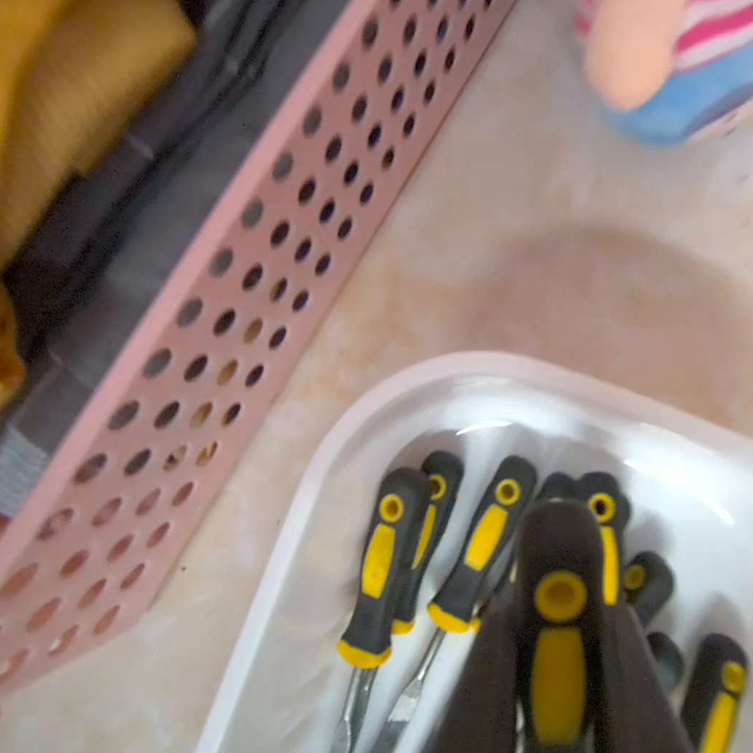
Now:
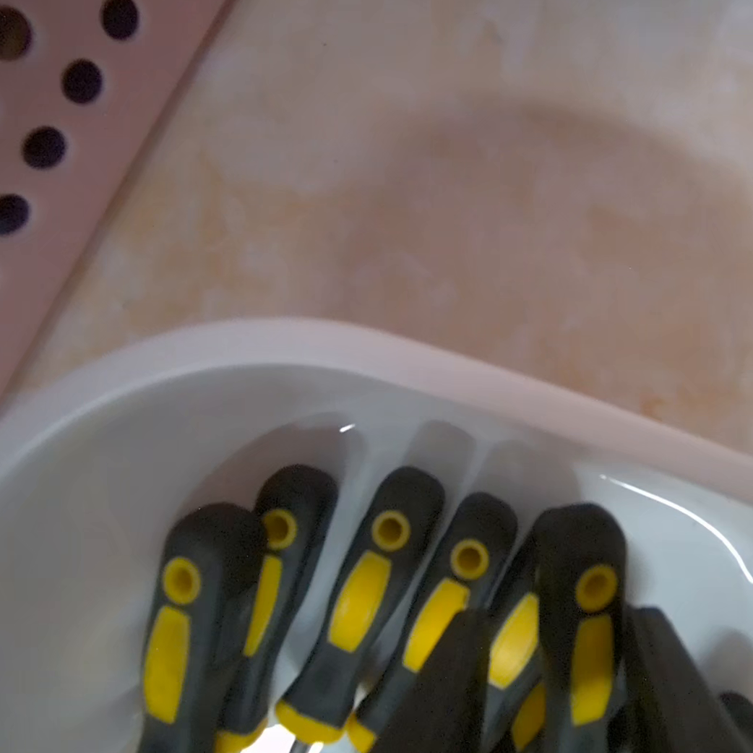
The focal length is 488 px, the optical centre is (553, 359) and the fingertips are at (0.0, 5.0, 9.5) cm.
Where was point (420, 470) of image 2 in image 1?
[522, 457]
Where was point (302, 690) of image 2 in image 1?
[444, 596]
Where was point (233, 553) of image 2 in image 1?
[421, 493]
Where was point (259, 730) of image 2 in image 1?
[413, 622]
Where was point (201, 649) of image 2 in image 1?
[398, 552]
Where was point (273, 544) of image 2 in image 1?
[433, 496]
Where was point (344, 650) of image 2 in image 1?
[474, 569]
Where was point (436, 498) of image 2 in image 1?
[533, 474]
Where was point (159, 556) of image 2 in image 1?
[374, 496]
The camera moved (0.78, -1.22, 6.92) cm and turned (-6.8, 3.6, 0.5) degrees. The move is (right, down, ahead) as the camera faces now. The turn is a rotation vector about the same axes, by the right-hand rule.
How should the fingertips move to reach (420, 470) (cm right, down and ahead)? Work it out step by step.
Same point in image 1: (522, 457)
Lens distortion: small
With the camera's turn undone = (522, 457) rotated by (6.8, -3.6, -0.5) degrees = (492, 399)
Parallax in x = 492 - 420 = 72 px
Pixels from centre = 492 - 553 = -61 px
Depth = (focal length * move right - pixels from centre * move ahead) / parallax = (488 * 0.78 - (-61) * 6.92) / 72 = (380.64 - (-422.12)) / 72 = 802.76 / 72 = 11.1 cm
Right of the camera: about -3.1 cm
Down from the camera: about 2.4 cm
From the fingertips = (right, down, depth) - fingertips = (-3.1, 2.4, 11.1) - (0.0, 5.0, 9.5) = (-3.1, -2.6, 1.6) cm
Is that point where the fingertips would close? no
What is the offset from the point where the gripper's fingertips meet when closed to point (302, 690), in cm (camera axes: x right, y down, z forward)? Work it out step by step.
Same point in image 1: (444, 596)
Lens distortion: small
With the camera's turn undone = (444, 596) rotated by (6.8, -3.6, -0.5) degrees = (419, 532)
Parallax in y = 532 - 690 = -158 px
Pixels from centre = 532 - 359 = 173 px
Depth = (focal length * move down - pixels from centre * move ahead) / parallax = (488 * (-1.22) - 173 * 6.92) / (-158) = (-595.36 - 1197.16) / (-158) = -1792.52 / (-158) = 11.3 cm
Right of the camera: about -5.8 cm
Down from the camera: about 7.2 cm
From the fingertips = (right, down, depth) - fingertips = (-5.8, 7.2, 11.3) - (0.0, 5.0, 9.5) = (-5.8, 2.2, 1.8) cm
Is that point where the fingertips would close? no
